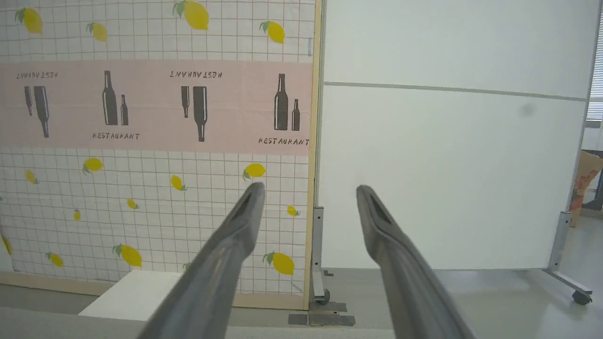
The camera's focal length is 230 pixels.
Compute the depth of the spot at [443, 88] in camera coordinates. That's 949 mm.
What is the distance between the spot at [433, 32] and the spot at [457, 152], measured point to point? My estimate is 505 mm.
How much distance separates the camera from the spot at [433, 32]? The camera is 914 mm from the spot at [433, 32].
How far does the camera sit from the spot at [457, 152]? 990 mm from the camera.
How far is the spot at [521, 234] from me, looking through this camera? I'd say 1047 mm.
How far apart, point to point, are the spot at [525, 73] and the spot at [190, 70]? I get 1320 mm.
